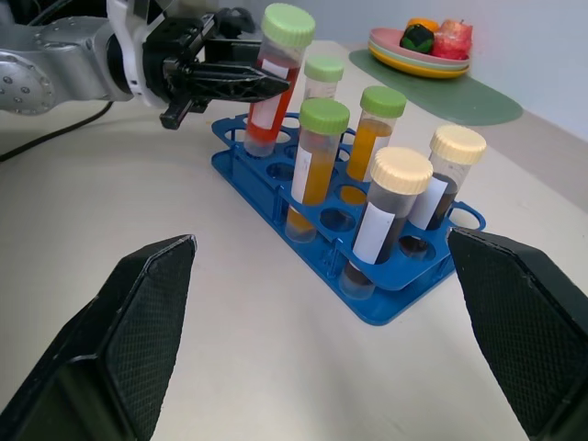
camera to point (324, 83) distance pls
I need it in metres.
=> Around 0.314 m
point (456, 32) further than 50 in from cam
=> No
